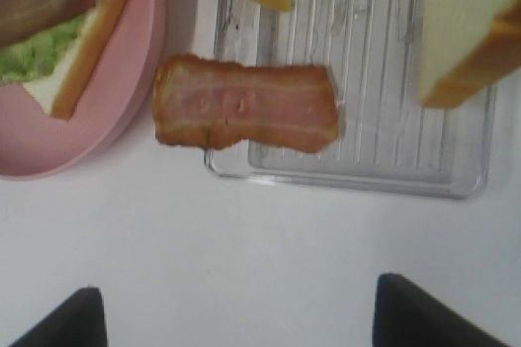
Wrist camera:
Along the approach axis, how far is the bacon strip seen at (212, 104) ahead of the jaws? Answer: 5.5 inches
